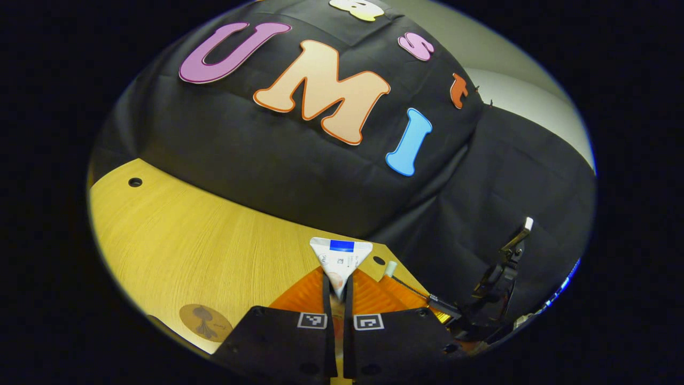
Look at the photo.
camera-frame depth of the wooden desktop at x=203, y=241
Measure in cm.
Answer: 26.3cm
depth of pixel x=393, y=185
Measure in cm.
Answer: 64.8cm
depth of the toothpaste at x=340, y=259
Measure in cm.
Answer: 12.4cm
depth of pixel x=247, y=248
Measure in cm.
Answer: 33.5cm
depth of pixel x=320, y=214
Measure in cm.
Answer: 59.3cm
